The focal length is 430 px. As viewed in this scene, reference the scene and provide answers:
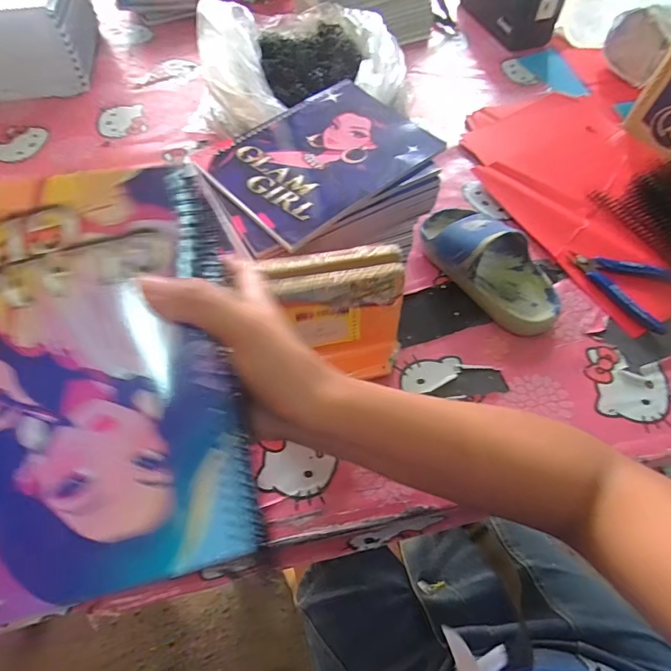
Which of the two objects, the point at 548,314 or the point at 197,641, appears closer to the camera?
the point at 548,314

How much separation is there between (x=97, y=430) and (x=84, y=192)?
117 mm

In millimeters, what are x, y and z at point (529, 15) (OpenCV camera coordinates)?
(313, -517, 686)

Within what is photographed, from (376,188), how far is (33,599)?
1.175ft

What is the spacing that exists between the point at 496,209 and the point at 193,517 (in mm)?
487

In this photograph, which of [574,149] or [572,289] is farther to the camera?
[574,149]

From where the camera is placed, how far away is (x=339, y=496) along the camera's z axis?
358mm

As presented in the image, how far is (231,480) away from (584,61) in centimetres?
86.0

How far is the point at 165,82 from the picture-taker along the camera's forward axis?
0.679 meters

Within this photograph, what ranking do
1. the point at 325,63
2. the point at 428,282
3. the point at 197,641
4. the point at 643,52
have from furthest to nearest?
the point at 197,641 > the point at 643,52 > the point at 325,63 > the point at 428,282

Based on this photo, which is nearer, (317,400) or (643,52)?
(317,400)

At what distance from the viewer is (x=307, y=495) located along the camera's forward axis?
0.359 meters

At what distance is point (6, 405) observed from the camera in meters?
0.191

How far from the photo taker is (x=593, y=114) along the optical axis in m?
0.631

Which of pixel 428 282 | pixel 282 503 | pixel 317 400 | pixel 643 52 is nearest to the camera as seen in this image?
pixel 317 400

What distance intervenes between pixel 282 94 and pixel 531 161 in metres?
0.338

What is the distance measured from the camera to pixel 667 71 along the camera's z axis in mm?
532

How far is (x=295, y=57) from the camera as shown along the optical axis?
56.9cm

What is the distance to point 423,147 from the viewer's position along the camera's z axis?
1.359ft

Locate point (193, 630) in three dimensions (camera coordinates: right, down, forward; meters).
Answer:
(-0.340, 0.706, 1.020)

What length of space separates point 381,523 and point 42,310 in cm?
28.3

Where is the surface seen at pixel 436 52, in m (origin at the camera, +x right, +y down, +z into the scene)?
(0.184, -0.513, 0.773)

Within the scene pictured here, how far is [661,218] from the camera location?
1.649 feet
